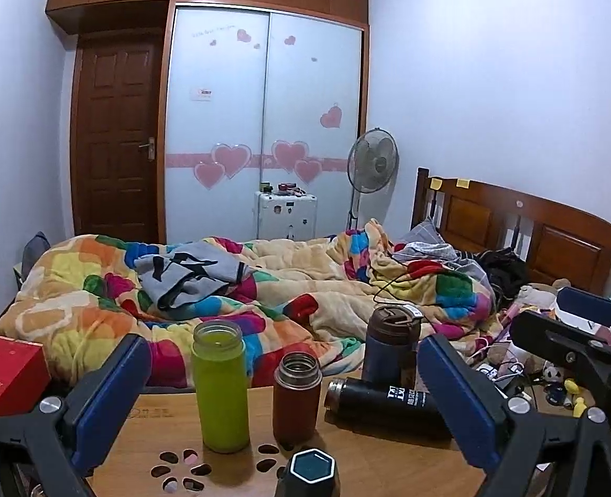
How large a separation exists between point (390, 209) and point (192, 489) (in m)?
2.130

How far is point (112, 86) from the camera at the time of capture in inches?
84.19

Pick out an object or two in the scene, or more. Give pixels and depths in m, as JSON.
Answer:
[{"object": "brown flask", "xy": [297, 399], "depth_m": 0.359}, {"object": "green bottle", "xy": [221, 386], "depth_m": 0.321}, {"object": "dark blue tumbler", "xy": [390, 342], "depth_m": 0.434}, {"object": "cluttered bed", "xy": [259, 294], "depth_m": 0.945}, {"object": "black flask", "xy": [388, 407], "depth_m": 0.398}, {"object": "dark teal hexagonal cup", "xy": [307, 489], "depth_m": 0.239}]

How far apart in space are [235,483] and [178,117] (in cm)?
219.0

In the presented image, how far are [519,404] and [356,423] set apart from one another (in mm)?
414

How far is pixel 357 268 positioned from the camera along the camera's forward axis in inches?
45.89

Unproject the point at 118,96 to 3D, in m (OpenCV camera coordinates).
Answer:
(-1.574, -1.300, 2.191)

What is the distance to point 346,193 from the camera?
2546mm

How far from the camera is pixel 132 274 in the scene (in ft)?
3.380

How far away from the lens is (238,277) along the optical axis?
37.63 inches

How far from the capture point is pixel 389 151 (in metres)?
1.988

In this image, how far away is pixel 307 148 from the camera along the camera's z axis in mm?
2343

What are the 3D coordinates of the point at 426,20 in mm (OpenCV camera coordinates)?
(796, -1438, 1572)

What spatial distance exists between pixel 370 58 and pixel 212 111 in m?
1.316

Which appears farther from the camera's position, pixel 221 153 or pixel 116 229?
pixel 116 229

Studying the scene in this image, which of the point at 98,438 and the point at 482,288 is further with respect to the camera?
the point at 482,288

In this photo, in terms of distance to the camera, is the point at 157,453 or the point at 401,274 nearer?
the point at 157,453

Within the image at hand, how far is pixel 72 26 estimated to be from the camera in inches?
64.24
